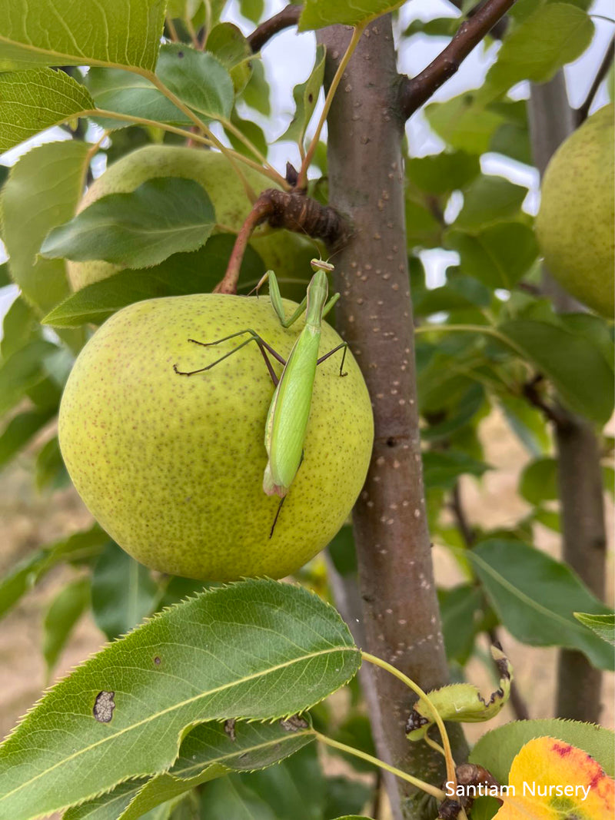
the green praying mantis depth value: 272 mm
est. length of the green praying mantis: 67 mm
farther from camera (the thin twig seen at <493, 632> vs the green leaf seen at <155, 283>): the thin twig
